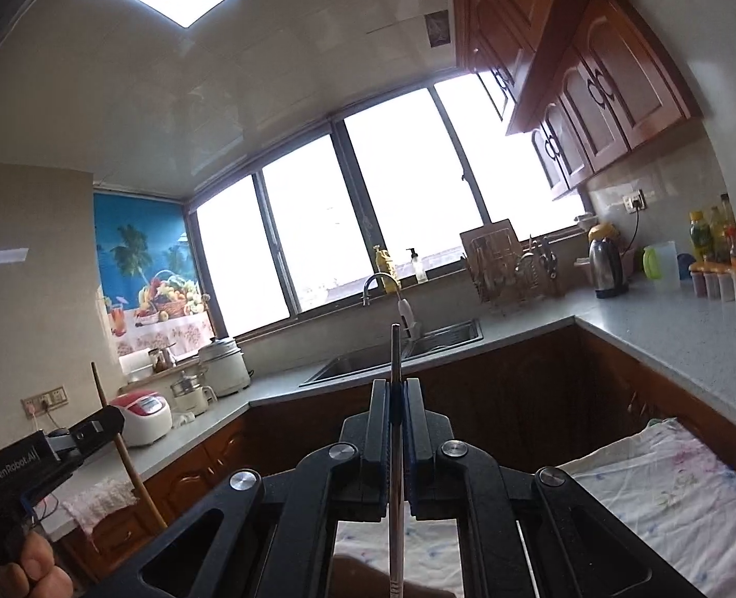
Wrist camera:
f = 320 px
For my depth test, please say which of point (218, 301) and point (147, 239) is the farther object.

Point (218, 301) sits farther back.

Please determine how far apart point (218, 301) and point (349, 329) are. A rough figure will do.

Estimated: 4 feet.

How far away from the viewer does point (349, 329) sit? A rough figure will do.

Maybe 6 feet.

